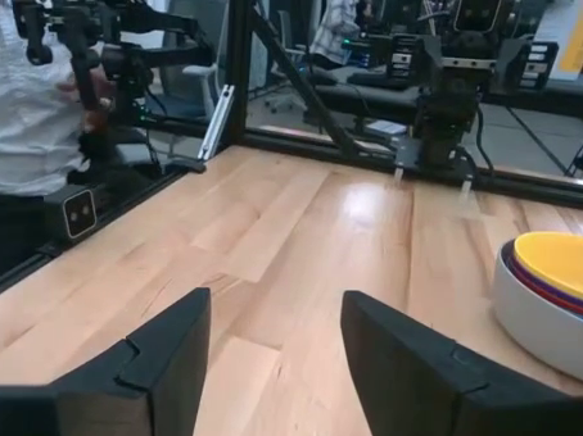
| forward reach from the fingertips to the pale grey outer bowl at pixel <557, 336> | 6.7 in |
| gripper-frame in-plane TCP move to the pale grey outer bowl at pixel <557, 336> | 8.8 in right, 5.0 in down |
